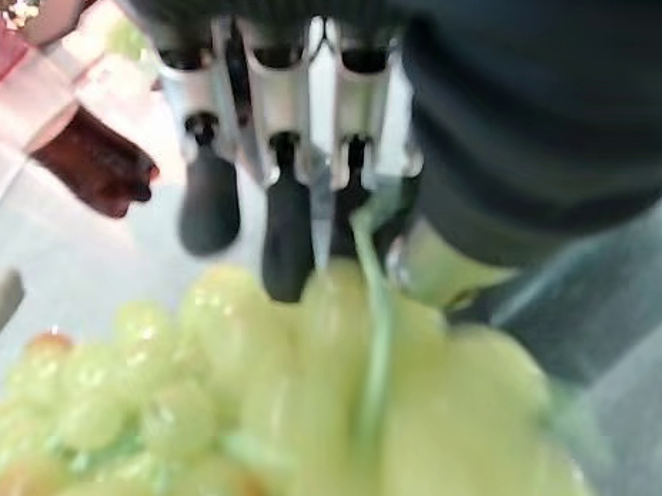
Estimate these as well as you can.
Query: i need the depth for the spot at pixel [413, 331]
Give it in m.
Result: 0.116 metres.
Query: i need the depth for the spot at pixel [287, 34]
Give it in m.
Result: 0.098 metres.
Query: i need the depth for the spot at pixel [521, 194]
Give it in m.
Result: 0.067 metres.
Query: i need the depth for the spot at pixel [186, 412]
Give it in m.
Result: 0.121 metres.
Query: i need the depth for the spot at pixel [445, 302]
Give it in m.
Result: 0.108 metres.
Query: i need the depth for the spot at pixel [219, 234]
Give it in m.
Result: 0.119 metres.
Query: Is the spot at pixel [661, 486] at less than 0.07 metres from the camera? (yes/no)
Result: No.
